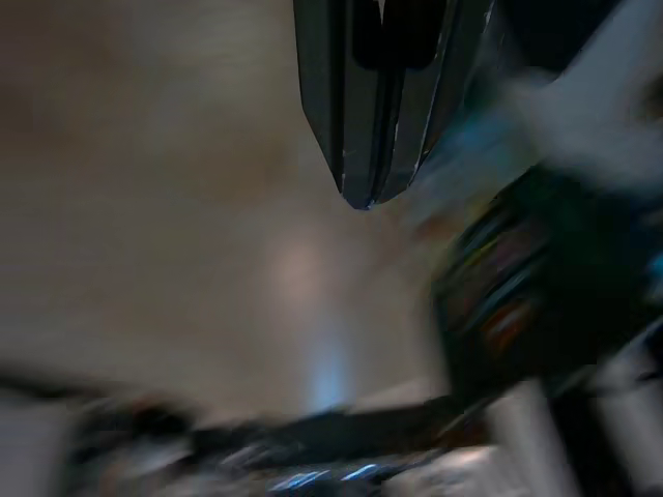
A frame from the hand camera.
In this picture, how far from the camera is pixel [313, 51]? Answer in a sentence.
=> Pixel [313, 51] sits 6.6 centimeters from the camera.
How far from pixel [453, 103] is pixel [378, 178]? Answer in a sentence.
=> The distance from pixel [378, 178] to pixel [453, 103] is 2.3 centimeters.
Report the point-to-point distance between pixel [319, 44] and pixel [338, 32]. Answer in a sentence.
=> A string stretched from pixel [319, 44] to pixel [338, 32] would measure 0.4 centimeters.
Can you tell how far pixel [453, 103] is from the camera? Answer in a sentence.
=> In this image, the depth of pixel [453, 103] is roughly 7.1 centimeters.
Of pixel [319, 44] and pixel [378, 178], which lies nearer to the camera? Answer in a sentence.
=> Between pixel [319, 44] and pixel [378, 178], the one closer to the camera is pixel [319, 44].
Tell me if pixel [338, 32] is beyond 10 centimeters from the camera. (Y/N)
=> N
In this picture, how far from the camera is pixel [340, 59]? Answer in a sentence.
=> Pixel [340, 59] sits 6.4 centimeters from the camera.
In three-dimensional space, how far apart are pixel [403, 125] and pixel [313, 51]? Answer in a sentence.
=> The segment joining pixel [403, 125] and pixel [313, 51] has a length of 2.0 centimeters.
